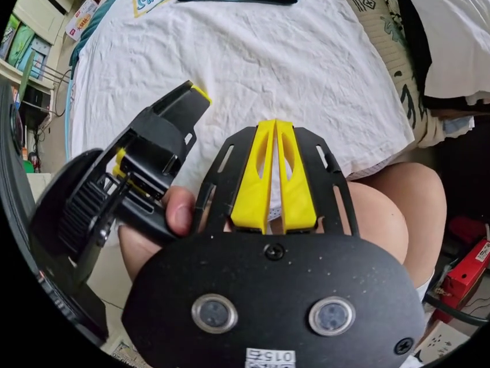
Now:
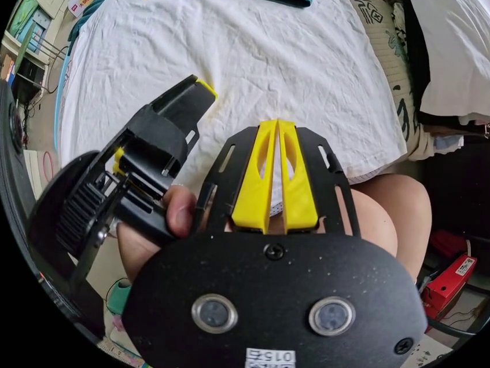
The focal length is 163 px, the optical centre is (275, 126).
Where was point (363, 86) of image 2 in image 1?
[360, 76]
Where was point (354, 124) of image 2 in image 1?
[354, 117]
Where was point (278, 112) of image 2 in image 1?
[274, 112]
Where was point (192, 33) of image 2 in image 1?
[185, 45]
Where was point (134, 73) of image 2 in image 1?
[134, 90]
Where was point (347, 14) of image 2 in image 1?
[337, 4]
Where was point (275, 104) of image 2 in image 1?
[271, 104]
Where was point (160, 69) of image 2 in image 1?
[157, 83]
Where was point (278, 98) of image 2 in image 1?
[273, 98]
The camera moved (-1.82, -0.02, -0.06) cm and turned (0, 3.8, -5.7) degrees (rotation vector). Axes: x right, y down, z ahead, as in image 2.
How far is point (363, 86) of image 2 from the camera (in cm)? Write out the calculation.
In image 1: (360, 76)
Lens distortion: too large to triangulate
Estimated depth: about 25.6 cm
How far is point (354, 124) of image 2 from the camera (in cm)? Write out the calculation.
In image 1: (354, 117)
Lens distortion: too large to triangulate
Estimated depth: about 24.1 cm
